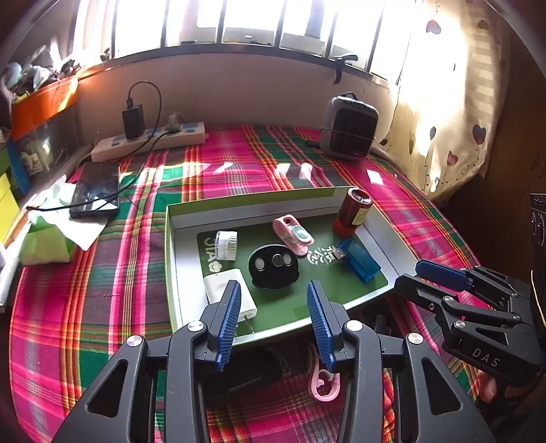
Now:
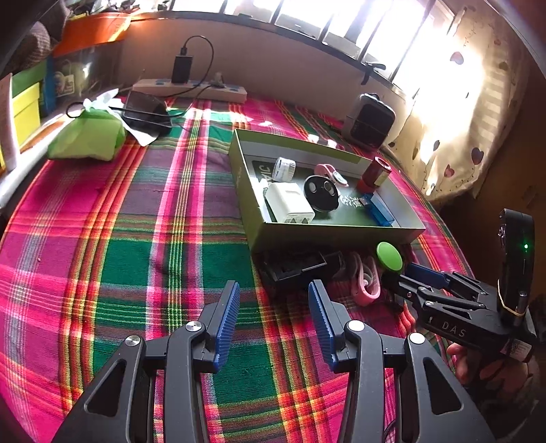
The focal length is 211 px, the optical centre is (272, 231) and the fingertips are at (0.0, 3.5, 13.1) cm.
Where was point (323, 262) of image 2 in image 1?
[257, 377]
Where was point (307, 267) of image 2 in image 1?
[235, 387]
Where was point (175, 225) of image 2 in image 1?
[123, 335]
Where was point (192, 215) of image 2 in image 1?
[136, 323]
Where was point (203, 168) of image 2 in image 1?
[146, 259]
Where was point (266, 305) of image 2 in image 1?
[208, 411]
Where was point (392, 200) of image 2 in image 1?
[380, 235]
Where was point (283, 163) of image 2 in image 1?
[221, 240]
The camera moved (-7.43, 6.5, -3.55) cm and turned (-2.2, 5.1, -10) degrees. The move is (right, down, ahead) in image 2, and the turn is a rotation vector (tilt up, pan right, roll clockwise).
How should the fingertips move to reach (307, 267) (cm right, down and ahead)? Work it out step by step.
Match in image 1: (235, 387)
Lens distortion: too large to triangulate
Depth by eye ≈ 14.5 cm
Right of the camera = (x - centre x) * depth / focal length = (307 - 272) * 14.5 / 211 = 2.4 cm
Down from the camera = (y - centre y) * depth / focal length = (267 - 231) * 14.5 / 211 = 2.5 cm
From the fingertips = (right, down, depth) - fingertips = (2.4, 2.5, 14.5) - (0.0, 3.5, 13.1) = (2.4, -1.0, 1.4) cm
Between the fingers? no
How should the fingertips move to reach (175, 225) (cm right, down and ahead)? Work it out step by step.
Match in image 1: (123, 335)
Lens distortion: too large to triangulate
Depth by eye ≈ 15.7 cm
Right of the camera ≈ -7.8 cm
Down from the camera ≈ -0.5 cm
From the fingertips = (right, down, depth) - fingertips = (-7.8, -0.5, 15.7) - (0.0, 3.5, 13.1) = (-7.8, -4.0, 2.6) cm
Between the fingers? no
